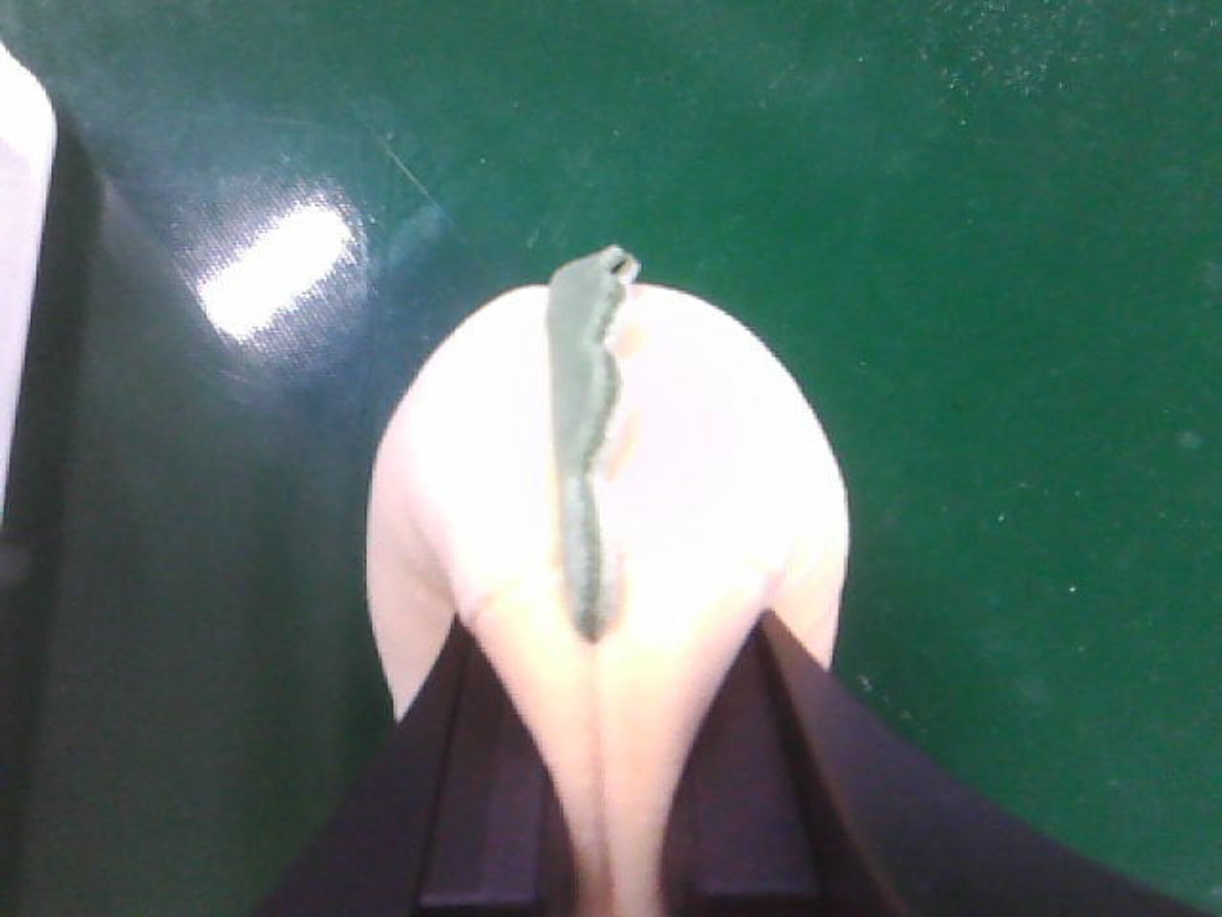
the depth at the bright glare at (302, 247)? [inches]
About 7.7 in from the camera.
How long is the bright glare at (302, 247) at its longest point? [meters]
Best guess, 0.034 m.
